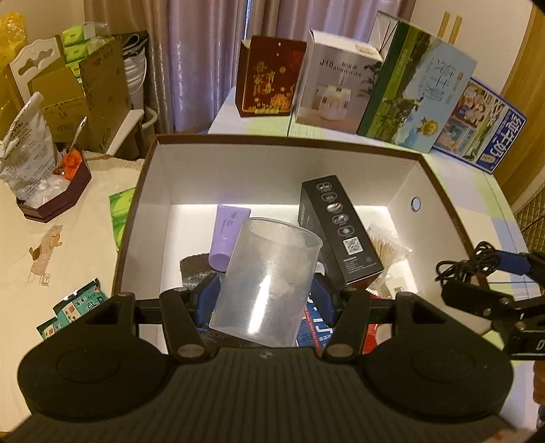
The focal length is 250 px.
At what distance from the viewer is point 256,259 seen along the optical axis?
5.32 inches

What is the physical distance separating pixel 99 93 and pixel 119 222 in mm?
592

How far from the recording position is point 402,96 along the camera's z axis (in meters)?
0.406

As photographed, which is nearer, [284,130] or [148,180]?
[148,180]

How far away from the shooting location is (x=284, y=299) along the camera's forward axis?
0.127 m

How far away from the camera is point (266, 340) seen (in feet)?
0.387

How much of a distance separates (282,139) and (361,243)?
0.136 m

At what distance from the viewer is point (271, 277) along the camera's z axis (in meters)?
0.129

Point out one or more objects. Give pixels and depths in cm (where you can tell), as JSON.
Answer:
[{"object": "black carton", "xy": [337, 234], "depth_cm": 23.8}, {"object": "purple tube", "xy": [226, 234], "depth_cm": 27.1}, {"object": "clear cup", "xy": [266, 283]}]

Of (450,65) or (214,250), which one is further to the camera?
(450,65)

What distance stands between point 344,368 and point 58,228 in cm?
81.6

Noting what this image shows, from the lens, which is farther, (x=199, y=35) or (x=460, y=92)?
(x=199, y=35)

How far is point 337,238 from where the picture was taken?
236 mm

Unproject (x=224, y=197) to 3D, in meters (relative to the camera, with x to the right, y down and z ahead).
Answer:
(-0.054, -0.025, 0.328)

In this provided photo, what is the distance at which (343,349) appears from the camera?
61 millimetres

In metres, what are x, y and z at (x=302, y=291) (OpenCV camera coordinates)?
(0.020, 0.040, 0.133)

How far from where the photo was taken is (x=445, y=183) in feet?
1.489

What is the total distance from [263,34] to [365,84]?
3.134 feet
